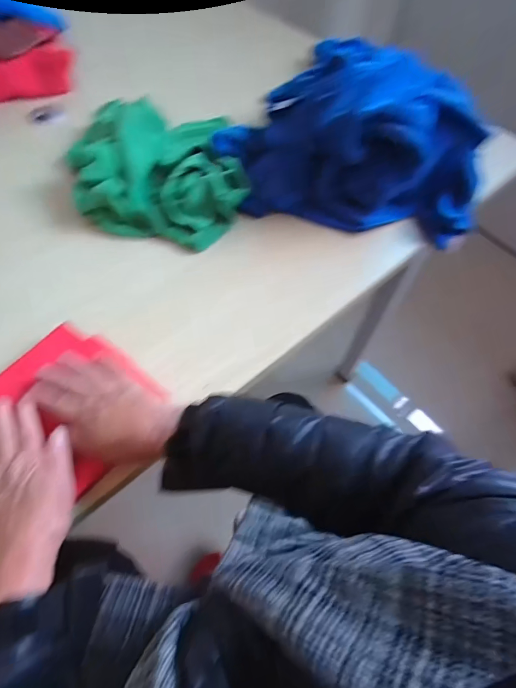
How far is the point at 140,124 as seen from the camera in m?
0.65

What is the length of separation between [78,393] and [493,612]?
1.228ft

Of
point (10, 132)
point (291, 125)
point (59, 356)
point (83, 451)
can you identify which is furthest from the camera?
point (10, 132)

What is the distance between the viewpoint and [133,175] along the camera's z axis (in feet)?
1.98

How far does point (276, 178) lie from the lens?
2.031 ft

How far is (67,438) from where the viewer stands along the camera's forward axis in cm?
37.3

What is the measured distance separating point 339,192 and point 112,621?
26.28 inches

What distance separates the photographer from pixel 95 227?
1.910 feet

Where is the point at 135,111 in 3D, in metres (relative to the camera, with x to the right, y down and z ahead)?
(-0.214, -0.407, 0.660)

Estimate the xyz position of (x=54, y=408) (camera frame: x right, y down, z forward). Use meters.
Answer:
(-0.208, 0.066, 0.384)

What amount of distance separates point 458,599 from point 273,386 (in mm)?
1203

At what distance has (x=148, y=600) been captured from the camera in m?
0.47

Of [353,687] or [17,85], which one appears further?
[17,85]

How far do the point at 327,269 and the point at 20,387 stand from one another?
479mm

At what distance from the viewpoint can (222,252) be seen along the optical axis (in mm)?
610

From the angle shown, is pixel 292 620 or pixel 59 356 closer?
pixel 292 620

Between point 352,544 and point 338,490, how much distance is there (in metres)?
0.07

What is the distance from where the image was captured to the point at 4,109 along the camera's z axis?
0.74 metres

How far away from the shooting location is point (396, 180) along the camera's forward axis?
58.9 cm

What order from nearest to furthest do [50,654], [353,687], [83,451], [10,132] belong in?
[353,687], [50,654], [83,451], [10,132]

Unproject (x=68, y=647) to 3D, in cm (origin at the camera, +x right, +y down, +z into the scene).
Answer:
(-14.9, 24.0, 29.7)

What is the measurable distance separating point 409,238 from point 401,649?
1.938 ft

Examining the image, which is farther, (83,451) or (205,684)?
(83,451)
